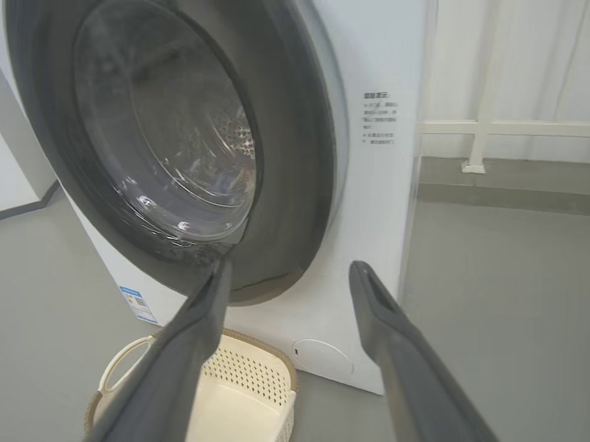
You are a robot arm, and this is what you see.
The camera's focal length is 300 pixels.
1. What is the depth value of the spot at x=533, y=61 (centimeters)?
The spot at x=533, y=61 sits about 98.5 centimeters away.
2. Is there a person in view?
No, nobody is visible.
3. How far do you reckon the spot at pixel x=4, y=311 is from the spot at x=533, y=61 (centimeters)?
Estimated: 179.9 centimeters.
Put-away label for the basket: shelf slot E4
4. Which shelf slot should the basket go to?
Slot E4
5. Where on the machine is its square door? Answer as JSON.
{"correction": "the door is round, not square", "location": "upper part of the machine's front"}
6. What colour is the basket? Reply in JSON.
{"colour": "cream"}
